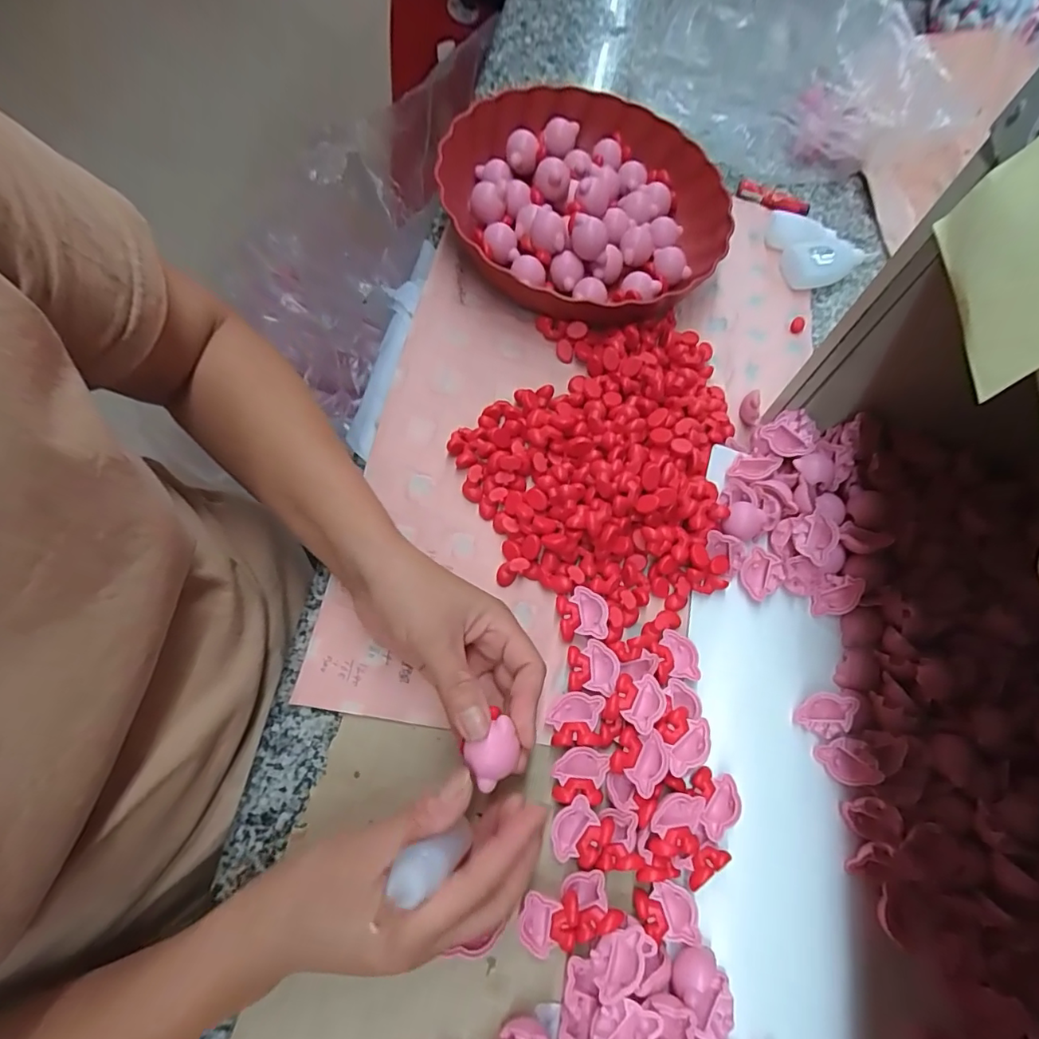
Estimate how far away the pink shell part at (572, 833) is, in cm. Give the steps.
Edge pixels: (588, 803), (553, 852)
True size ≈ 3.6 cm
Size in pixels = √((588 − 553)² + (852 − 803)²) = 60 px
Focal length ≈ 500 px
Depth = focal length × true size ÷ size in pixels = 500 × 3.6 ÷ 60 = 30.0 cm
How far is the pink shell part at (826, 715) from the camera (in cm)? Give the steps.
Edge pixels: (793, 715), (855, 715)
True size ≈ 4.1 cm
Size in pixels = 855 − 793 = 62 px
Depth = focal length × true size ÷ size in pixels = 500 × 4.1 ÷ 62 = 33.1 cm
